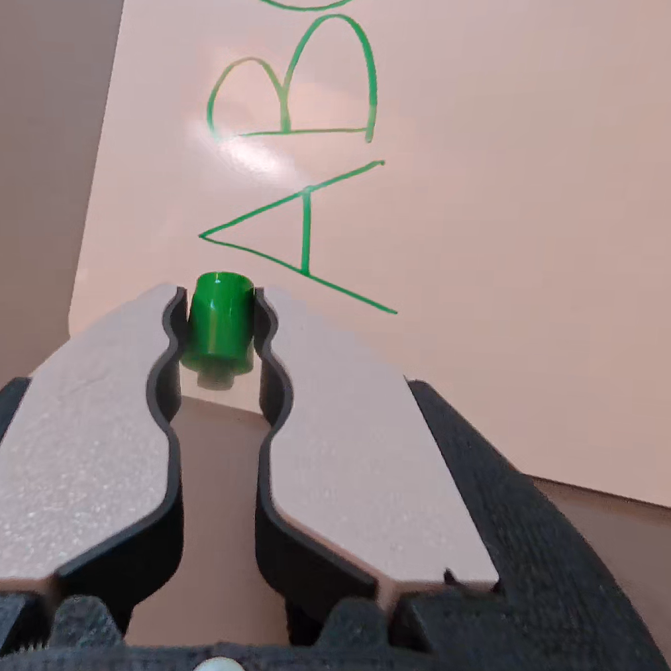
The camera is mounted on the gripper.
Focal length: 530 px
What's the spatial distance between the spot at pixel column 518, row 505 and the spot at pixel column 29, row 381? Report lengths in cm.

7.9 cm

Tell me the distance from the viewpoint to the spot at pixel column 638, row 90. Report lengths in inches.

6.4 in

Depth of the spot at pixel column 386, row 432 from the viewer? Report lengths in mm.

88 mm

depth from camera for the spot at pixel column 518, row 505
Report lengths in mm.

80 mm

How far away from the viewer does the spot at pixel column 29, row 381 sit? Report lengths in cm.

8.4 cm

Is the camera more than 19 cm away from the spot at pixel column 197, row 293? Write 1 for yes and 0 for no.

0

